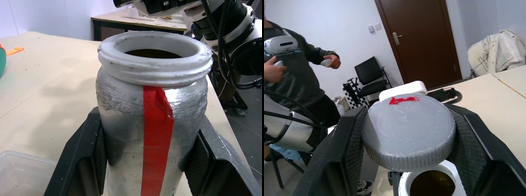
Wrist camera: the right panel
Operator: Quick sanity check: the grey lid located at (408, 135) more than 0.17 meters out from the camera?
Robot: No
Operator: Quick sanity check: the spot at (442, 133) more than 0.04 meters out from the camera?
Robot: Yes
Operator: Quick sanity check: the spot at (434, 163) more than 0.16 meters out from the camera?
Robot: No
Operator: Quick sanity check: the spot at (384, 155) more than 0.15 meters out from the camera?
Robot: No
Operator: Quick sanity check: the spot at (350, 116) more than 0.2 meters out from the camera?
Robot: No
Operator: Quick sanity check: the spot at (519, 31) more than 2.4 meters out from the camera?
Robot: No
